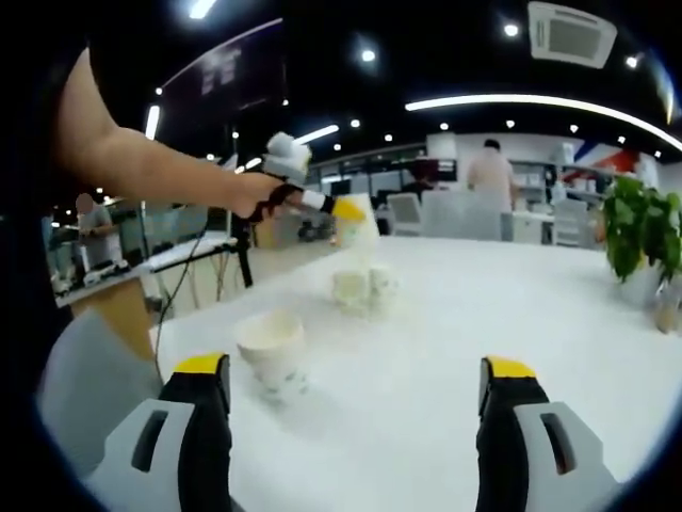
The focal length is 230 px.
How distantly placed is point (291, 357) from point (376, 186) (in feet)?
18.563

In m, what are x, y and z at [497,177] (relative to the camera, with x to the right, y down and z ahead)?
(1.481, -0.837, 1.852)

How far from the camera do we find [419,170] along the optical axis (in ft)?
8.297

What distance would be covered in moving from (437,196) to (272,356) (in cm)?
117.9

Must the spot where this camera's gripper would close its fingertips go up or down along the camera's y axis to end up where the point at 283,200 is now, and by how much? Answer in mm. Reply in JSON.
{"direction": "up", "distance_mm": 148}

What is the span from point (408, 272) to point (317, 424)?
52.7 cm

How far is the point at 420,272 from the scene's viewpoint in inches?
25.55

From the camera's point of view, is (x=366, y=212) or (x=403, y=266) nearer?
(x=366, y=212)

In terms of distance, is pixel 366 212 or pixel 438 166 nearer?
pixel 366 212

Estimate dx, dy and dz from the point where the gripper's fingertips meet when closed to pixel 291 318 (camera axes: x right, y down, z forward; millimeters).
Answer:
(-78, 10, 112)

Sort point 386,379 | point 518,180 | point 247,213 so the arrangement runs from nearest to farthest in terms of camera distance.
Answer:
point 386,379, point 247,213, point 518,180

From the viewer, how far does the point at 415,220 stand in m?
2.208

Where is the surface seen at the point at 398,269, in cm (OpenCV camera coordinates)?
(14.3, 3.0, 69.3)

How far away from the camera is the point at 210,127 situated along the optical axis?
0.514 m

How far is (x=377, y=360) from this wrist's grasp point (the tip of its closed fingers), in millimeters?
193

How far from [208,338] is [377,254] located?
27.31 inches

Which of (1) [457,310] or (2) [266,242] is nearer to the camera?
(1) [457,310]

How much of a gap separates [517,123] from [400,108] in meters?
2.714

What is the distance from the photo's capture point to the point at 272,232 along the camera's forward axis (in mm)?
5304

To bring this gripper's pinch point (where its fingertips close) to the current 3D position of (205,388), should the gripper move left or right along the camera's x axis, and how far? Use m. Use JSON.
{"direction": "left", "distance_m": 0.070}

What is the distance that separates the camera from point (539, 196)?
334.8 centimetres

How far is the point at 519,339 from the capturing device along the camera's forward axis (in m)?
0.273

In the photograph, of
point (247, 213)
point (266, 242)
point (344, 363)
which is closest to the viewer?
point (344, 363)

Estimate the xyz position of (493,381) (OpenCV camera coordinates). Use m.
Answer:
(0.058, 0.050, 0.069)

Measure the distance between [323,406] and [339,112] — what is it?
15.539 feet

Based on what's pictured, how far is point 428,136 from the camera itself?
4602mm

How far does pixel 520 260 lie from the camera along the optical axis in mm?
642
